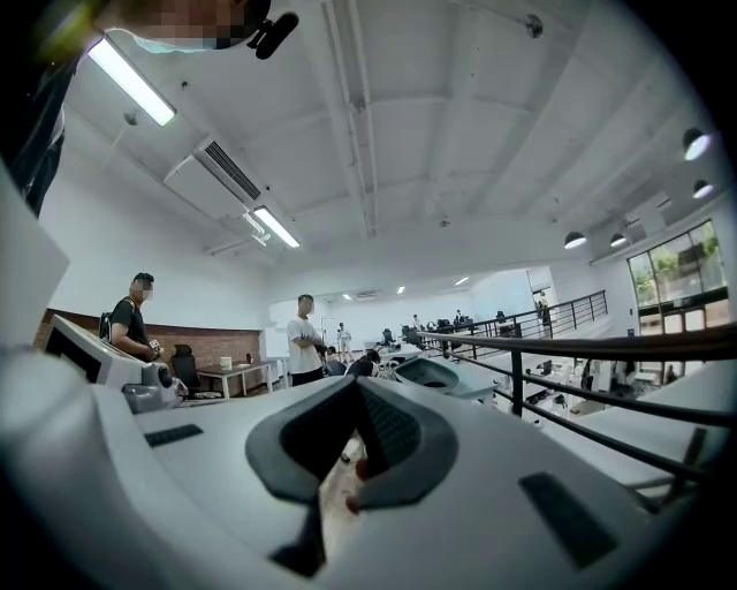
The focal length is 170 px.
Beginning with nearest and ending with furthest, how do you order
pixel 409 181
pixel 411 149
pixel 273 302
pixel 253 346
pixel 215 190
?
pixel 215 190 → pixel 411 149 → pixel 409 181 → pixel 253 346 → pixel 273 302

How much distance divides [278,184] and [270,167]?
0.33 m

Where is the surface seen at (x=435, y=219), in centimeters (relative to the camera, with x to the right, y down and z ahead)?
(181.6, -183.2, 384.9)

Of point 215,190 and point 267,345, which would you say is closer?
point 215,190

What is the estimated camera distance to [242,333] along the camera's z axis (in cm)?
323.1

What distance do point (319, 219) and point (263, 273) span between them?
211.4 cm

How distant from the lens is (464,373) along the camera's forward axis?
1.17m

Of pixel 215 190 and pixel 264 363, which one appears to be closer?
pixel 215 190

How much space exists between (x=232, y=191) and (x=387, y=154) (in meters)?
2.15

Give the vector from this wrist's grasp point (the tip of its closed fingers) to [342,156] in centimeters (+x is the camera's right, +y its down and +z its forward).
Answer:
(-23.4, -183.3, 177.1)

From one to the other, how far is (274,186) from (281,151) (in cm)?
59.8

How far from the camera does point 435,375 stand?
110.7 centimetres

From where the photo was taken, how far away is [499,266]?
3577 millimetres

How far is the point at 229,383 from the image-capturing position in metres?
2.61

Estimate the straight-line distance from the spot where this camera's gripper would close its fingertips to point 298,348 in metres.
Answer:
2.06

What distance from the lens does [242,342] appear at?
3.18m

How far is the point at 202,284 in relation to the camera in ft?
7.43

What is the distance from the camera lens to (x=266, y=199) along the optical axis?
2.42m

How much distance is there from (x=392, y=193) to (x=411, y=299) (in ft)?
11.78

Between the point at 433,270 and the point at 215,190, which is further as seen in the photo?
the point at 433,270

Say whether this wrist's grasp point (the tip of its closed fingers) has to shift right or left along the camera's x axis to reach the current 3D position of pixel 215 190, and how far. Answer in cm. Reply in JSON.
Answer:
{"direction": "left", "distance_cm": 161.7}

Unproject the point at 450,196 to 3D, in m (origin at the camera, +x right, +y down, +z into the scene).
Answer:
(1.874, -2.058, 3.120)

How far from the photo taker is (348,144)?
1.72m

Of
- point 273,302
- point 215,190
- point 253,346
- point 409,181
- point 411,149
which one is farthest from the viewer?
point 273,302

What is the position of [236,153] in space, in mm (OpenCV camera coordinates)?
(-1580, -1786, 1544)

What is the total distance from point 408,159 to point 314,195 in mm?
1607

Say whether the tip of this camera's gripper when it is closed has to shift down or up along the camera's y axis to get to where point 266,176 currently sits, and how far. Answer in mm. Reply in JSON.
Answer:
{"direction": "up", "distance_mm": 1747}
